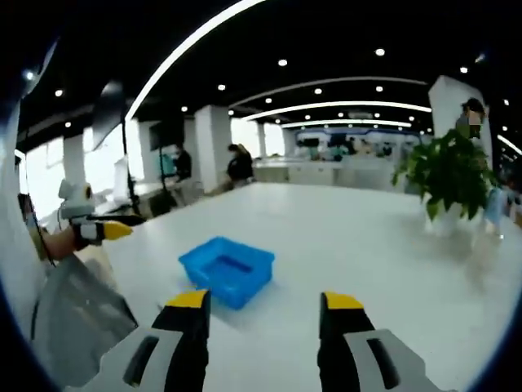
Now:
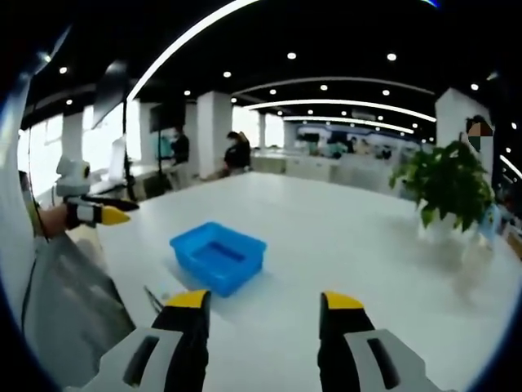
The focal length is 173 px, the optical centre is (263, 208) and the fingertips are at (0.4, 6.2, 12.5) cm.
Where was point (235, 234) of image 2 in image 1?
[242, 247]
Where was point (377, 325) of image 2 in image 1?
[376, 325]
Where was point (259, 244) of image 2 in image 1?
[267, 255]
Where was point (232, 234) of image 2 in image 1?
[239, 247]
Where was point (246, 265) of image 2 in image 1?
[255, 276]
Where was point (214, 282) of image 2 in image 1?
[226, 296]
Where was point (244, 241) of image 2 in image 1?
[251, 253]
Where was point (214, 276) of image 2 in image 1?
[224, 289]
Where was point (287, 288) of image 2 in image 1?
[295, 296]
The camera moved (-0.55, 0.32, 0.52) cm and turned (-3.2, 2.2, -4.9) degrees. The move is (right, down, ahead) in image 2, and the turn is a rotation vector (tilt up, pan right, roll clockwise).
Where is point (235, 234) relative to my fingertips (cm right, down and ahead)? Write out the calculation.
In image 1: (242, 247)
Lens distortion: small
Corrected for the turn = (242, 247) rotated by (3.2, -2.2, 4.9) degrees = (233, 235)
Shift in x = 233 - 235 = -2 px, too small to triangulate
Depth ≈ 36.2 cm
Right of the camera ≈ -6.0 cm
Down from the camera ≈ 5.6 cm
From the fingertips = (right, down, depth) - fingertips = (-6.0, 5.6, 36.2) - (0.4, 6.2, 12.5) = (-6.4, -0.6, 23.7) cm
Between the fingers? no
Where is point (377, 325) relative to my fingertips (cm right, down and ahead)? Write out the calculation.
In image 1: (376, 325)
Lens distortion: too large to triangulate
Depth ≈ 17.8 cm
Right of the camera ≈ 17.6 cm
Down from the camera ≈ 18.2 cm
From the fingertips = (right, down, depth) - fingertips = (17.6, 18.2, 17.8) - (0.4, 6.2, 12.5) = (17.2, 12.0, 5.3) cm
Between the fingers? no
